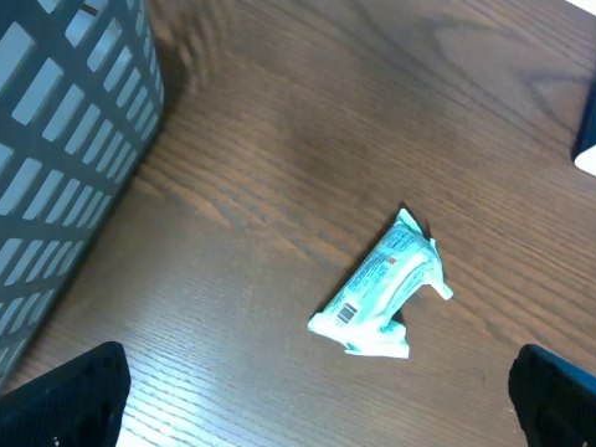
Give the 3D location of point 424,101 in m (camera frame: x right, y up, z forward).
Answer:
(0.119, 0.115, 0.373)

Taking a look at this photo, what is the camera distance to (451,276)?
0.36 m

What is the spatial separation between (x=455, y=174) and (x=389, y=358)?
17.7 centimetres

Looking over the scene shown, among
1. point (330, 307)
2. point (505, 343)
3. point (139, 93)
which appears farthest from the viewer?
point (505, 343)

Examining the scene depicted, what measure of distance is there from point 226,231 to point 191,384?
12.6 centimetres

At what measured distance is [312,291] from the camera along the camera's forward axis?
0.34 metres

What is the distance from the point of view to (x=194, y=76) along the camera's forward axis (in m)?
0.35

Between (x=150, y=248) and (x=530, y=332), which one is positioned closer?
(x=150, y=248)

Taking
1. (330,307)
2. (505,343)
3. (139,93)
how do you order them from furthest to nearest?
1. (505,343)
2. (330,307)
3. (139,93)

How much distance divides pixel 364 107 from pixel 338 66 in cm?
4.5

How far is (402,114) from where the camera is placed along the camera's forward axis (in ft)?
1.21

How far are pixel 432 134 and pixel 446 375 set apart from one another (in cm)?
21.8

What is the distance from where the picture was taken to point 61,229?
235mm

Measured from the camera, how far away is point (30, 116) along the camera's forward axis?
15.4 cm

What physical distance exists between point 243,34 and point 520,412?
0.36 meters

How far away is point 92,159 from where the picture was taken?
0.23 m

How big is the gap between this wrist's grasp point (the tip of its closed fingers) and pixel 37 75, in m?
0.14

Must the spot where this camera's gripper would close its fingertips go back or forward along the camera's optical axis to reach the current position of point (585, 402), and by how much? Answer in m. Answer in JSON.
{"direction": "back", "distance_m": 0.026}

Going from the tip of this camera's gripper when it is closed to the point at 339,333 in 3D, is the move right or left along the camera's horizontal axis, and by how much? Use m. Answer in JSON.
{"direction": "right", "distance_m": 0.030}

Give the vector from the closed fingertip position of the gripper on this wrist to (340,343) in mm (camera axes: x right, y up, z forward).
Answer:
(33, -68, 246)

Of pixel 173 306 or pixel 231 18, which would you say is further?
pixel 231 18

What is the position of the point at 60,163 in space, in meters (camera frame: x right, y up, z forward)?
(-0.111, 0.028, 0.193)

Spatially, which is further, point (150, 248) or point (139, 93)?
point (150, 248)

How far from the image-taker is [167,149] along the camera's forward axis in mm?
345

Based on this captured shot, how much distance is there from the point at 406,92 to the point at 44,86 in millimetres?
303

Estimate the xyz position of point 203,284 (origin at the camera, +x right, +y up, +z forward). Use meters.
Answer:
(-0.078, -0.051, 0.335)

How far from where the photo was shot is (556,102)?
1.274 feet
